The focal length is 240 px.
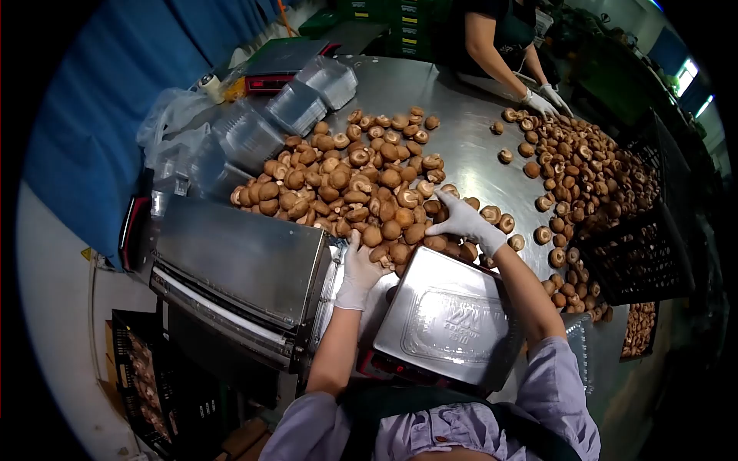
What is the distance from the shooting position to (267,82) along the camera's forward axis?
2.165ft

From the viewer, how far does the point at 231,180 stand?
1.722 feet

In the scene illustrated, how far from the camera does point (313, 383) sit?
1.145 feet

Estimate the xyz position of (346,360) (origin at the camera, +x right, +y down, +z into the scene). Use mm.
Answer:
(-57, 227, 388)

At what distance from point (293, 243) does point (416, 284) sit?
0.779 ft

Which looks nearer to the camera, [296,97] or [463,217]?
[463,217]

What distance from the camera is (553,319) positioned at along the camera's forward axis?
28.4 centimetres

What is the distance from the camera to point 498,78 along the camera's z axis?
55.9 centimetres

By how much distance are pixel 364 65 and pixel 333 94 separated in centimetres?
27.5

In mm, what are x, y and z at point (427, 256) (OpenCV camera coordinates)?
(94, 37, 435)

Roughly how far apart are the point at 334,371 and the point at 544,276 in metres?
0.561

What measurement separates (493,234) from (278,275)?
1.307ft

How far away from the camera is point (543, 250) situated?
53.1 centimetres

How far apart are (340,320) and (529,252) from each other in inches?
19.82

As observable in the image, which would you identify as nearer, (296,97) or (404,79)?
(296,97)

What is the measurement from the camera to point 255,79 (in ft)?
2.186

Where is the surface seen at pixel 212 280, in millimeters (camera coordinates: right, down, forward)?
(-351, 94, 409)

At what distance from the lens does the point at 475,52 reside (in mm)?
493

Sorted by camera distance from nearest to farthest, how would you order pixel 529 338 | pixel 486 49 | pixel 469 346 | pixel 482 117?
1. pixel 529 338
2. pixel 469 346
3. pixel 486 49
4. pixel 482 117

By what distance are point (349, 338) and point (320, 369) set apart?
8.2cm

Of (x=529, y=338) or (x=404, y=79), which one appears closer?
(x=529, y=338)

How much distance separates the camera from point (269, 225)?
411 mm

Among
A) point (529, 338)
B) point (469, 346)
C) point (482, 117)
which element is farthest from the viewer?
point (482, 117)
